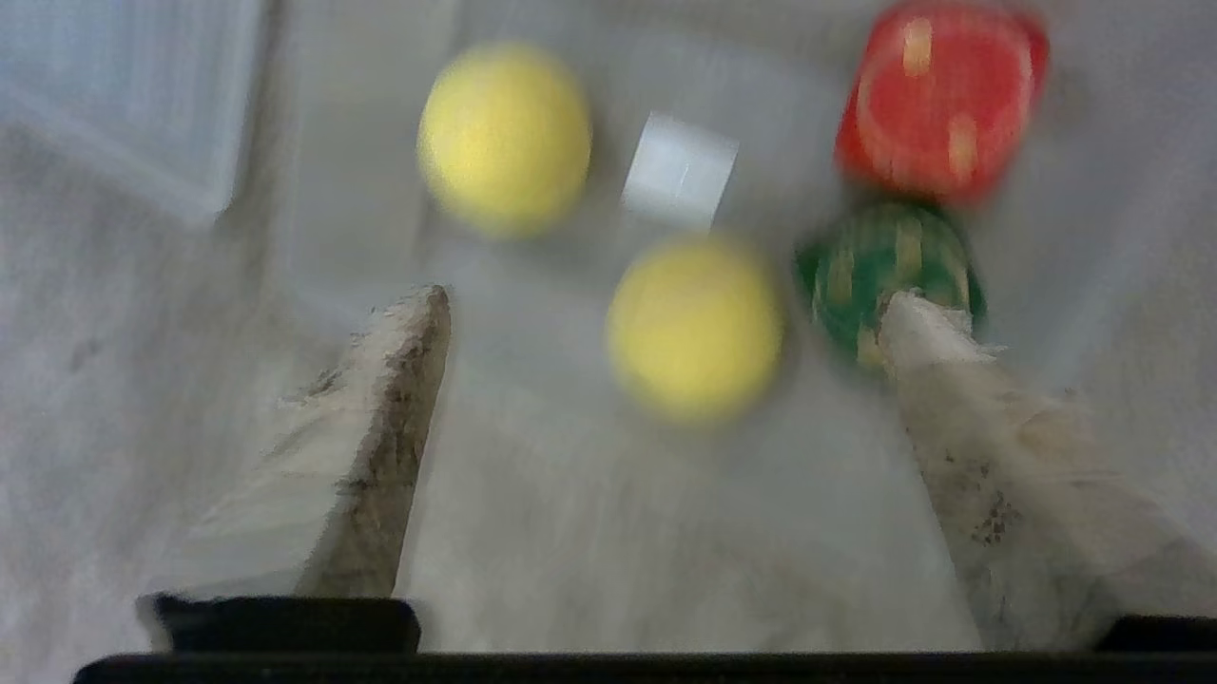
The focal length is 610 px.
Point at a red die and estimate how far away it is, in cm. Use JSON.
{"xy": [944, 96], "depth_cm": 18.5}
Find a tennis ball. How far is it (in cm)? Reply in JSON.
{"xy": [505, 129], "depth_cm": 24.1}
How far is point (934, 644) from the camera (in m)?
0.275
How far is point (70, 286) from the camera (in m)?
0.464
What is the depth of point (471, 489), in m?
0.357
